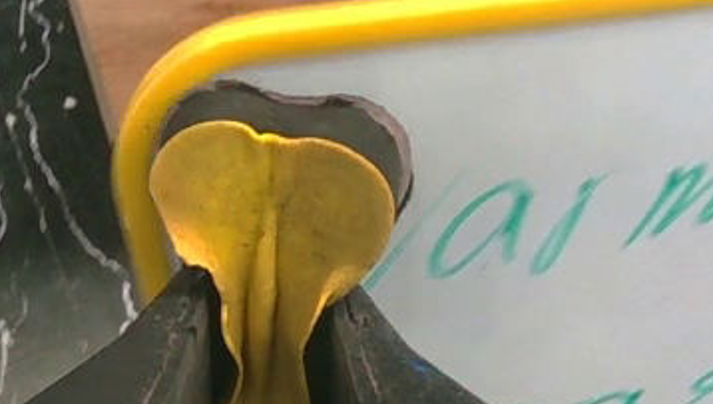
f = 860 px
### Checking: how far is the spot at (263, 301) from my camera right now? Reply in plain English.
Around 4.9 in.

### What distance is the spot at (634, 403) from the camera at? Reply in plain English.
The spot at (634, 403) sits about 7.4 in away.

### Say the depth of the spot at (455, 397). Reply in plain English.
Roughly 3.7 in.

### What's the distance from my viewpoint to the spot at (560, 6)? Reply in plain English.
Estimated at 5.3 in.

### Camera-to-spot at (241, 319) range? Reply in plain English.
It's roughly 5.0 in from the lens.

